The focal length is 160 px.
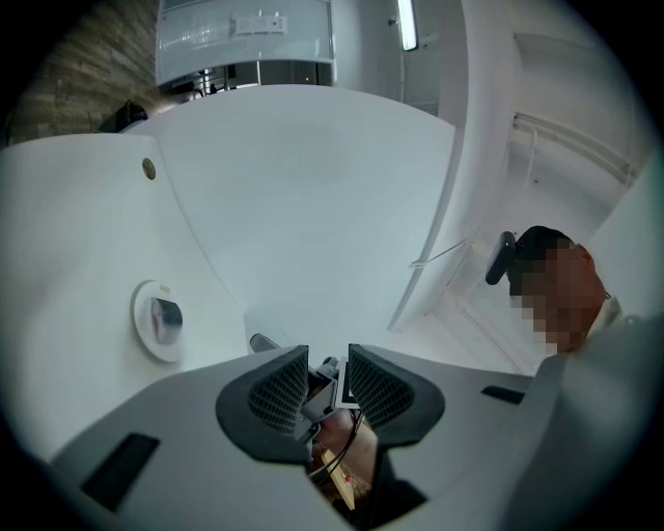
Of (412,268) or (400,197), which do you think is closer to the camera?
(400,197)

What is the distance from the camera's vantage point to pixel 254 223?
21.21 inches

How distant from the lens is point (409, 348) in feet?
6.82

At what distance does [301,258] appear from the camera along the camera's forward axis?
73.4cm

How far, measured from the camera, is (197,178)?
360mm

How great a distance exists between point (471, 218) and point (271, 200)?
1929mm

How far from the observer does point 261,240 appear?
1.937 feet

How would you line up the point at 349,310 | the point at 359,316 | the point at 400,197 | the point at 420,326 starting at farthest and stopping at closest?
the point at 420,326
the point at 359,316
the point at 349,310
the point at 400,197

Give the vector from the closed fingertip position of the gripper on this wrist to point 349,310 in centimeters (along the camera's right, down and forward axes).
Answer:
(13.2, 30.9, 114.4)

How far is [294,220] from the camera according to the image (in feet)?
1.98

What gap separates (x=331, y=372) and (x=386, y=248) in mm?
916

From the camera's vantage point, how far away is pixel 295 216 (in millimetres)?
596

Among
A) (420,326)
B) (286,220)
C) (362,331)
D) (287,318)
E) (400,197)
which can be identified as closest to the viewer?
(286,220)

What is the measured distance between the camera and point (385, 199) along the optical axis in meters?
0.74

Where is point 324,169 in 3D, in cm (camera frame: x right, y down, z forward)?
(-2.9, -36.5, 53.2)

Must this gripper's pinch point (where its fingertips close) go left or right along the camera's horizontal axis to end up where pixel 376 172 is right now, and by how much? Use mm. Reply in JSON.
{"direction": "right", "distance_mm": 190}

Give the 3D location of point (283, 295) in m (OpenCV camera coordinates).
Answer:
(-0.262, 0.155, 0.824)

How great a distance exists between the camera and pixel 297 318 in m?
1.00

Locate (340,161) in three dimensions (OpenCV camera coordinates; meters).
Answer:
(0.034, -0.407, 0.536)

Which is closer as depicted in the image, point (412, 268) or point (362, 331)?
point (412, 268)

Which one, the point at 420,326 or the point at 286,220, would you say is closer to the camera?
the point at 286,220

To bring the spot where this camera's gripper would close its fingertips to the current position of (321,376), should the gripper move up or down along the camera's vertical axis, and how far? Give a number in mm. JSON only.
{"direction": "down", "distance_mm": 87}

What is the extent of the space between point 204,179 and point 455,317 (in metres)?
3.14

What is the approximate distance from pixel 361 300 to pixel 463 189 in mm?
1218

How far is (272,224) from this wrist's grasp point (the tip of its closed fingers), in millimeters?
566

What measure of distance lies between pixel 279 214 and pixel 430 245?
118.7 centimetres

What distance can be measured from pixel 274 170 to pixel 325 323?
3.548 feet
